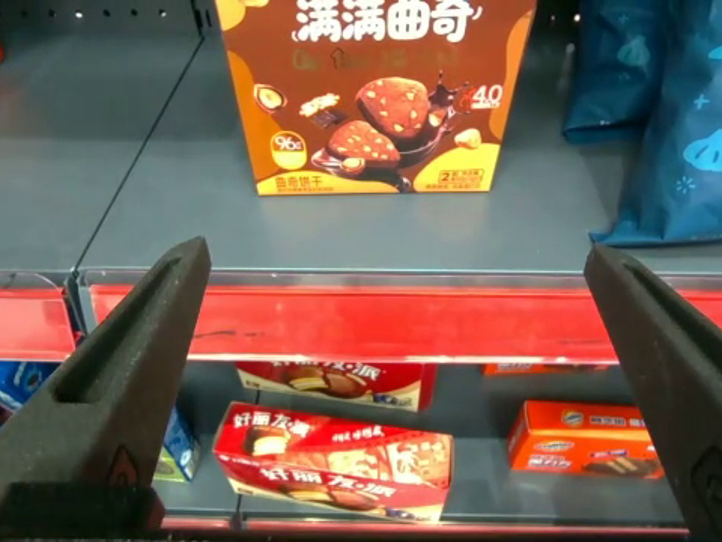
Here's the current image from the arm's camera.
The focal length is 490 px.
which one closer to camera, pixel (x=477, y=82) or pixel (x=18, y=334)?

pixel (x=477, y=82)

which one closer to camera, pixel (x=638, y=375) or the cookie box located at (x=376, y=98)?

pixel (x=638, y=375)

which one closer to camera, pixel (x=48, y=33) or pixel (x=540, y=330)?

pixel (x=540, y=330)

